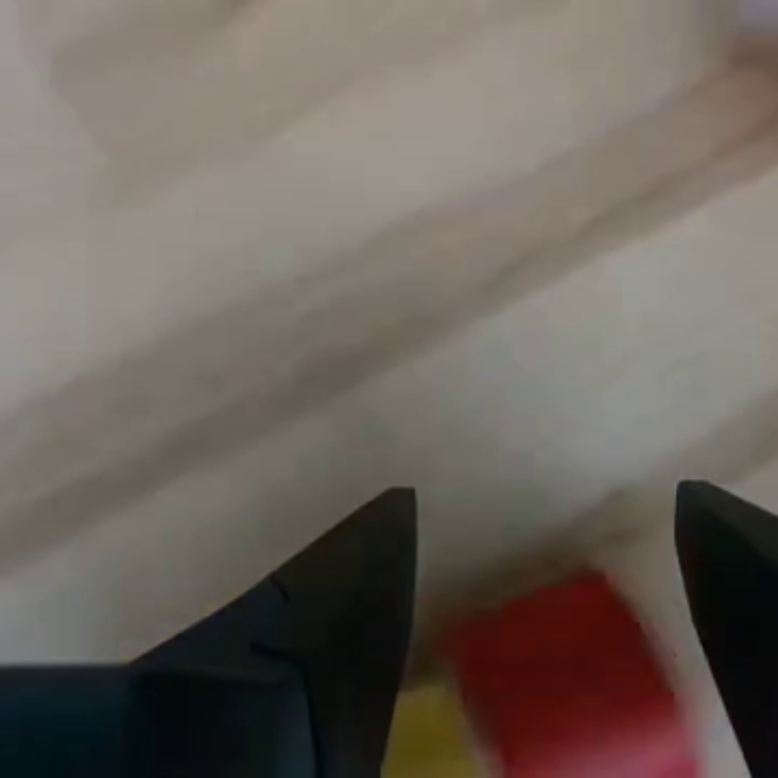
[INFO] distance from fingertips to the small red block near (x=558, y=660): 2.2 cm
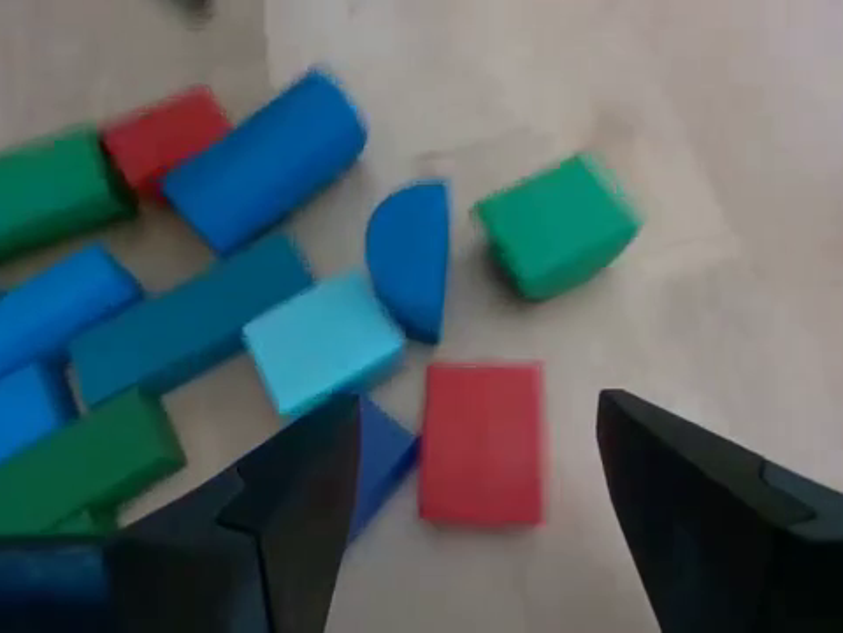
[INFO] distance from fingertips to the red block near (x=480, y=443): 2.5 cm
